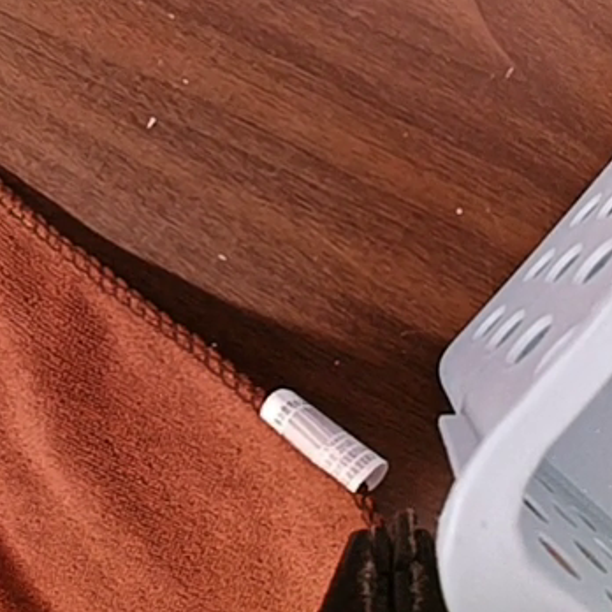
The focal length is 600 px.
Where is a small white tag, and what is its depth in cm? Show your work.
Location: (315, 437)
Endpoints: (266, 399), (377, 482)
Apparent size = sqrt((377 - 266)**2 + (482 - 399)**2) = 139 px
Actual size ~ 3.1 cm
Distance from the camera = focal length * actual size / apparent size = 600 * 3.1 / 139 = 13.4 cm
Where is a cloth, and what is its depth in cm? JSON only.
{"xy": [50, 480], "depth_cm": 13.0}
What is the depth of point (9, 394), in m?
0.131
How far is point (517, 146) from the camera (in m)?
0.140
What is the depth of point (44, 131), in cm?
13.7
